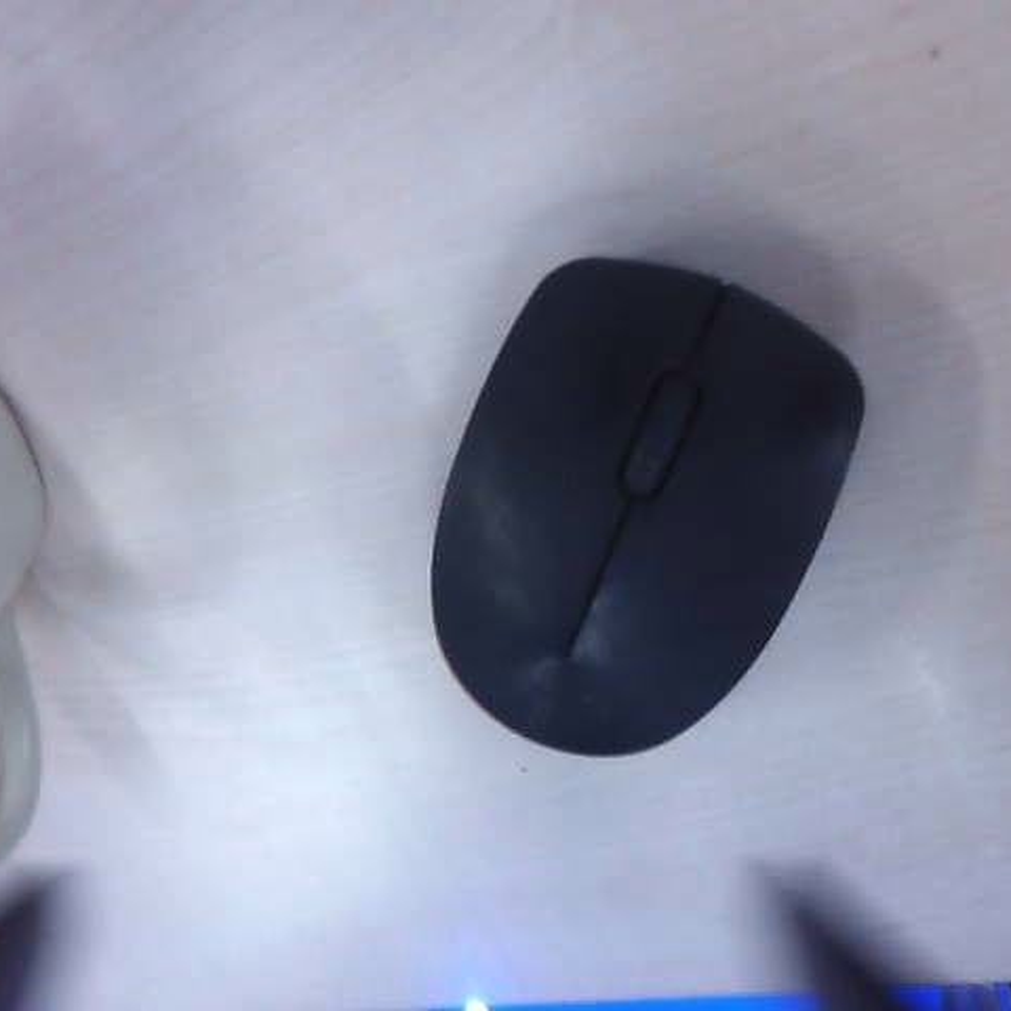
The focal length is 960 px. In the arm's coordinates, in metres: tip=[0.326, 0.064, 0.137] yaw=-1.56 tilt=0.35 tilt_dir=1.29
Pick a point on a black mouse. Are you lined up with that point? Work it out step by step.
Black mouse: at (656, 447)
Where the gripper would land: (605, 550)
Offset right in the picture ≈ 0.006 m
Offset up in the picture ≈ 0.018 m
Picture right, in the arm's axes = (cos(yaw), sin(yaw)) = (cos(-1.56), sin(-1.56)) = (0.011, -1.000)
Picture up, in the arm's axes = (-sin(yaw), cos(yaw)) = (1.000, 0.011)
Move = offset right * picture right + offset up * picture up = 0.006 * (0.011, -1.000) + 0.018 * (1.000, 0.011) = (0.018, -0.006) m
Target = tip + move = (0.326, 0.064) + (0.018, -0.006) = (0.344, 0.058) m
Distance to move = sqrt(0.018^2 + (-0.006)^2) = 0.019 m
Lined up (within 0.02 m)? 0.019 < 0.02, so yes
